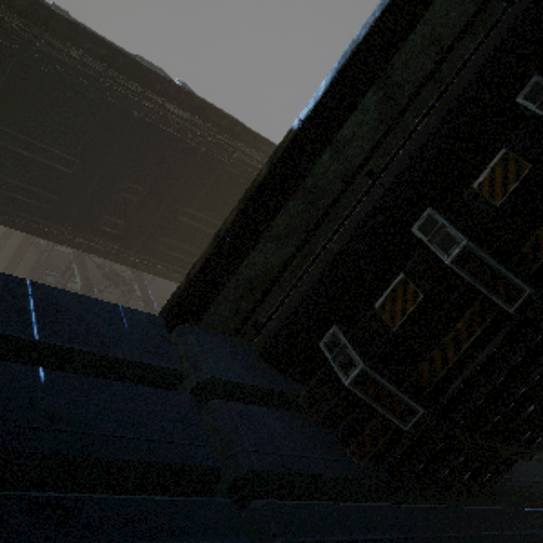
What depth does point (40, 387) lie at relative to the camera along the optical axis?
3.74m

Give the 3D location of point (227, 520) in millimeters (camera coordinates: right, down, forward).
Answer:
(-250, 1540, 3726)

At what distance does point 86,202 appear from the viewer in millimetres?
16882

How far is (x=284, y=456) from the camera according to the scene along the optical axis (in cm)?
462

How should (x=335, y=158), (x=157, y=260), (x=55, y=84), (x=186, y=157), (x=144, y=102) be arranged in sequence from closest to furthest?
(x=335, y=158) → (x=55, y=84) → (x=144, y=102) → (x=186, y=157) → (x=157, y=260)

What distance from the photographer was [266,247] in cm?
557

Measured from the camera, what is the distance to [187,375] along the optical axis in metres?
5.04

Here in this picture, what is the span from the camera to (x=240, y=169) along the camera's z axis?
1808cm

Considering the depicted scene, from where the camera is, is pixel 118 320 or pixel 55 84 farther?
pixel 55 84

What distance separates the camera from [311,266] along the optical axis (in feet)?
18.4

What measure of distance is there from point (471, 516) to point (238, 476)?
276 centimetres

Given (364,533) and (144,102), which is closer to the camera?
(364,533)

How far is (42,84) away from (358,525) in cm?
1353

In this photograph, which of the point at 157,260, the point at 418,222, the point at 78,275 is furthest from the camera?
the point at 78,275

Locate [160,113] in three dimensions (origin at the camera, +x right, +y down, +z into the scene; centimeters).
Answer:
(-296, -436, 1625)

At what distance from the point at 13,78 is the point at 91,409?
12788 millimetres

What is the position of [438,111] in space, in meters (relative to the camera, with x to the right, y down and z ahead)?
(1.45, -1.38, 4.83)

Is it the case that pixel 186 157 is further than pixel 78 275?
No

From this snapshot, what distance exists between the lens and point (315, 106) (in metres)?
4.75

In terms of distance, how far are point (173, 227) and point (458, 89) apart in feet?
47.4

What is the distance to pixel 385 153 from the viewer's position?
5456mm

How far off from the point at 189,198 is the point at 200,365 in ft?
44.2

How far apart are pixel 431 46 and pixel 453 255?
1.92 metres
